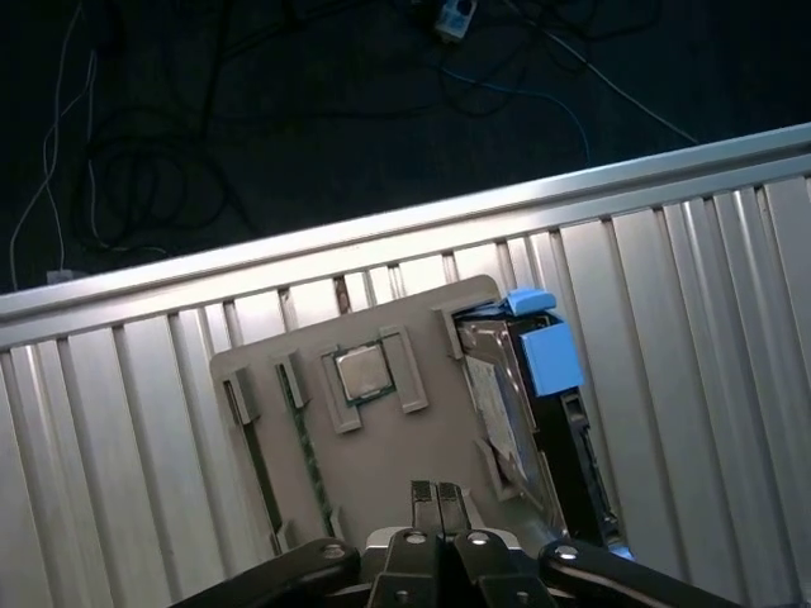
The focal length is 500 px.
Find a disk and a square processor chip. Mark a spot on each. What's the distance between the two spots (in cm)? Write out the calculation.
Disk: at (507, 407), depth ≈ 23.9 cm
Square processor chip: at (364, 373), depth ≈ 34.0 cm
Offset across the image ≈ 7.7 cm
Depth offset = 34.0 − 23.9 = 10.1 cm
Straight-line distance = √(offset across the image² + depth offset²) = √(7.7² + 10.1²) = 12.7 cm
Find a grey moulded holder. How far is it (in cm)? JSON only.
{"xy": [380, 475], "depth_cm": 34.7}
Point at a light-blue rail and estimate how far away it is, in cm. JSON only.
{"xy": [546, 354], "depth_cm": 20.0}
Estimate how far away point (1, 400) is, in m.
0.346
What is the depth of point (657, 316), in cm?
36.6
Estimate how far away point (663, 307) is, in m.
0.366
